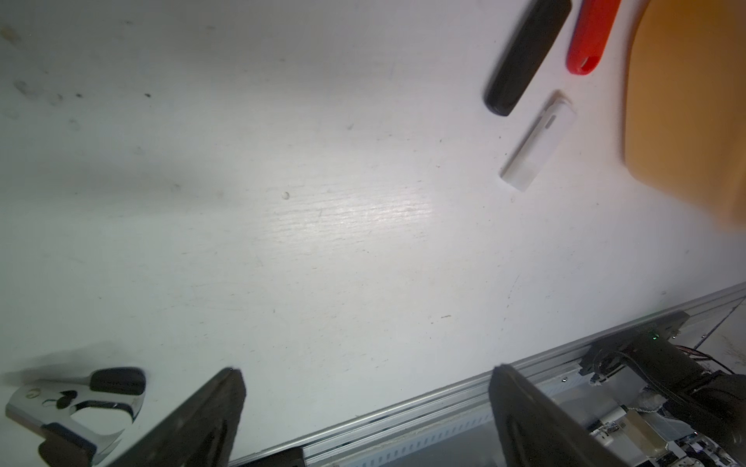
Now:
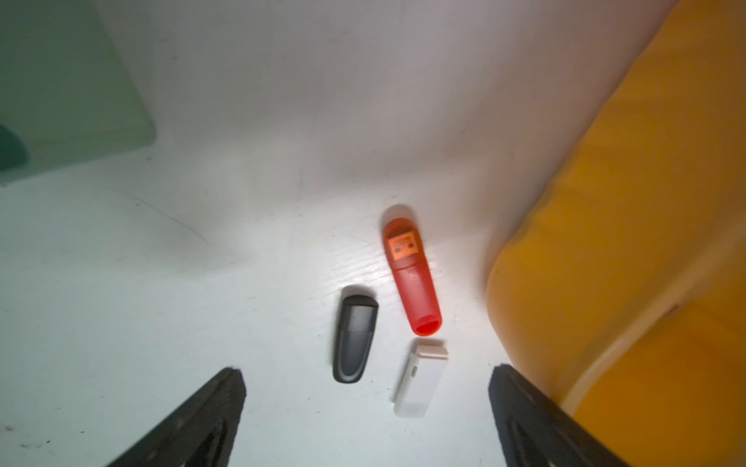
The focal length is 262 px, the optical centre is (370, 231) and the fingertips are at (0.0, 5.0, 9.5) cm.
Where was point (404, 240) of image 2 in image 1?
out of view
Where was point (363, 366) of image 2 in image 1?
[518, 97]
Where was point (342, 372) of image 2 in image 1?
[500, 100]
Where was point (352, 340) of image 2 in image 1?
[534, 46]
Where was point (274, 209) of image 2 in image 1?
out of view
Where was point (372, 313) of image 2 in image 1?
[565, 12]
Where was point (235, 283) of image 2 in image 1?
out of view
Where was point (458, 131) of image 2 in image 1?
out of view
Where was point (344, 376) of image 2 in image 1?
[497, 107]
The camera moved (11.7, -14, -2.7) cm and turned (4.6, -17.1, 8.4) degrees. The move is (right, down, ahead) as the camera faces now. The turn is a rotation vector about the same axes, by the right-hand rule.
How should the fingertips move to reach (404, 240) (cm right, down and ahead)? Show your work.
Same point in image 1: out of view, so can't triangulate
Depth by eye ≈ 11.4 cm
Right of the camera = (x - centre x) · depth / focal length = (404 - 370) · 11.4 / 262 = 1.5 cm
Down from the camera = (y - centre y) · depth / focal length = (240 - 231) · 11.4 / 262 = 0.4 cm
From the fingertips = (right, down, depth) - fingertips = (1.5, 0.4, 11.4) - (0.0, 5.0, 9.5) = (1.5, -4.6, 1.9) cm
Would closing now pinch that exact spot? no
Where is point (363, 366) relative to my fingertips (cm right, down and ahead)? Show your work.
Same point in image 1: (518, 97)
Lens distortion: small
Without the rotation = (518, 97) rotated by (-4.6, 17.1, -8.4) degrees = (608, 64)
Parallax in y = 64 - 366 = -302 px
Pixels from centre = 64 - 231 = -167 px
Depth = (focal length · move down - pixels from centre · move ahead) / parallax = (262 · (-14) - (-167) · (-2.7)) / (-302) = (-3668 - 450.9) / (-302) = -4118.9 / (-302) = 13.6 cm
Right of the camera ≈ -0.4 cm
Down from the camera ≈ 6.6 cm
From the fingertips = (right, down, depth) - fingertips = (-0.4, 6.6, 13.6) - (0.0, 5.0, 9.5) = (-0.4, 1.6, 4.1) cm
Would closing now pinch that exact spot? no
